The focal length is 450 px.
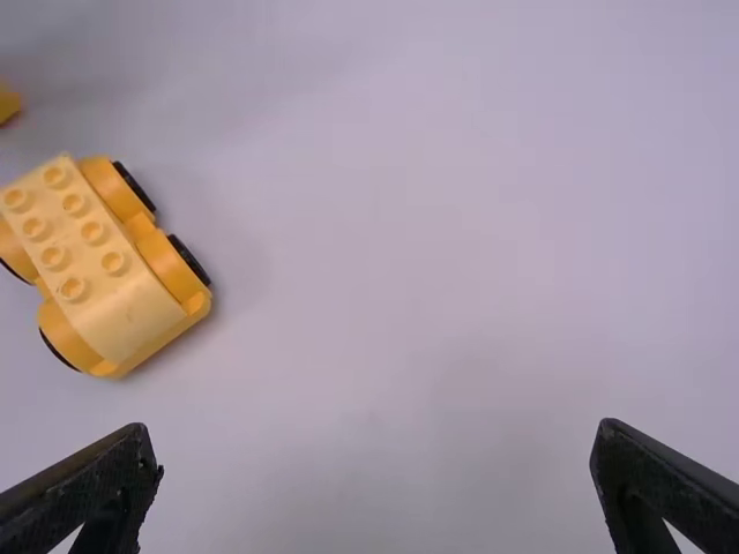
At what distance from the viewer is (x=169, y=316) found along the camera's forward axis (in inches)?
6.74

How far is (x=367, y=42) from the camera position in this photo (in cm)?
25.7

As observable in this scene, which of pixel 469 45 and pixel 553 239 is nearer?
pixel 553 239

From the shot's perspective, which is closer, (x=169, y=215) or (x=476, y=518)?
(x=476, y=518)

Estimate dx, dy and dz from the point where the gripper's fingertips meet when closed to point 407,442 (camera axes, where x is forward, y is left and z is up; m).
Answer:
(0.086, -0.014, -0.029)

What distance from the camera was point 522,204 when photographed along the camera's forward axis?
8.68 inches

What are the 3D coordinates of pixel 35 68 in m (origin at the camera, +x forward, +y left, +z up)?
(0.247, 0.185, 0.118)

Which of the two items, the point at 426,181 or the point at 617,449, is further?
the point at 426,181

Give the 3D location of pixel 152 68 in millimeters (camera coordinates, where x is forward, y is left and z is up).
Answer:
(248, 121, 118)

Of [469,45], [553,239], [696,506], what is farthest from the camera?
[469,45]

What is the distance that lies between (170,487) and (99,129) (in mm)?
181

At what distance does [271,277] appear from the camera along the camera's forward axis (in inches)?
8.09

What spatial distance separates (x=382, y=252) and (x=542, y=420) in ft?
0.326

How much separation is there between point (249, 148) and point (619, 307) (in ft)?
0.633

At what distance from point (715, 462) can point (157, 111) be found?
0.305 m

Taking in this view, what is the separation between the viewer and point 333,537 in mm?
169

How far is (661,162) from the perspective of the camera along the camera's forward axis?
0.755ft

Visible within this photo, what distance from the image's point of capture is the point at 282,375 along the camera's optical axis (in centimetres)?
19.0

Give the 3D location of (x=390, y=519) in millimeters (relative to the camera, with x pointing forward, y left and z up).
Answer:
(171, -8, -90)

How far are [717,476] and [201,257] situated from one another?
19.6 cm

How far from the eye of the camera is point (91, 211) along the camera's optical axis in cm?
17.1

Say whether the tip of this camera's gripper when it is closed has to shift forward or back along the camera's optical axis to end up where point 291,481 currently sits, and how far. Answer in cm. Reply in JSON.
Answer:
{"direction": "forward", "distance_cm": 8.1}

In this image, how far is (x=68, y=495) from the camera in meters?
0.070

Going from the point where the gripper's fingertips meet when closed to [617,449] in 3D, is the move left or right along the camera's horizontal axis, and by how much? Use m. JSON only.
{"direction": "right", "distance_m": 0.046}

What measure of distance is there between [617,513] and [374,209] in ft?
0.530

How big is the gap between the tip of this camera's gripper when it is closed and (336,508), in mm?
94

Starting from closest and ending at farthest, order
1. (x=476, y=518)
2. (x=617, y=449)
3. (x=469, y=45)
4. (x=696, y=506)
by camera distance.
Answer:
(x=696, y=506)
(x=617, y=449)
(x=476, y=518)
(x=469, y=45)
